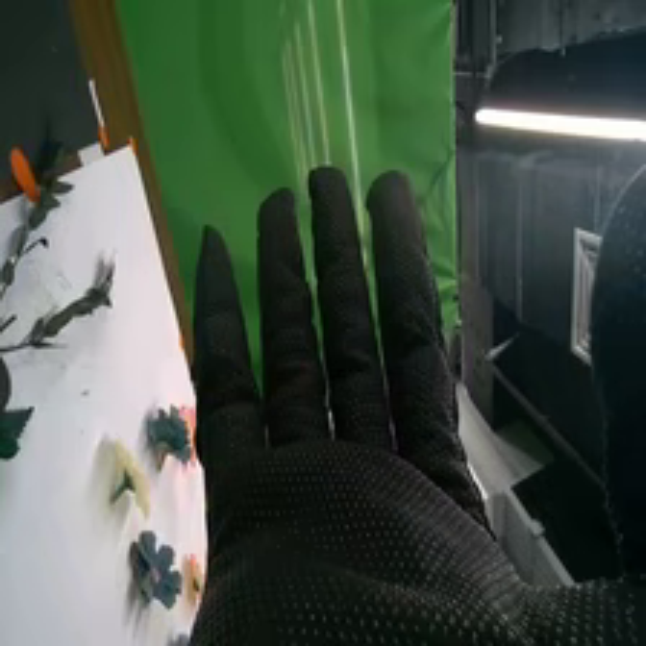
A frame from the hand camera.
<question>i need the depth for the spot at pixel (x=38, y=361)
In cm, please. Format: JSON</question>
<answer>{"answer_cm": 20.6}</answer>
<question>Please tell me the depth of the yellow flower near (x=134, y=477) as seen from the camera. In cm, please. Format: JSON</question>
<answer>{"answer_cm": 28.8}</answer>
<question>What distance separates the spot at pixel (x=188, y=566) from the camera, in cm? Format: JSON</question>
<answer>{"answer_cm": 37.4}</answer>
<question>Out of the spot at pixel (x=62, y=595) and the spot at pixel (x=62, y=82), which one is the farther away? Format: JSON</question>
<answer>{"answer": "spot at pixel (x=62, y=82)"}</answer>
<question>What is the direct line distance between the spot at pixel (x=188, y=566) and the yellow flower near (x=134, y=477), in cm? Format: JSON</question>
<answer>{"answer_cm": 11.9}</answer>
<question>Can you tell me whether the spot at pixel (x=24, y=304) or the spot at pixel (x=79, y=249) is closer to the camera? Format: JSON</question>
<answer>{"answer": "spot at pixel (x=24, y=304)"}</answer>
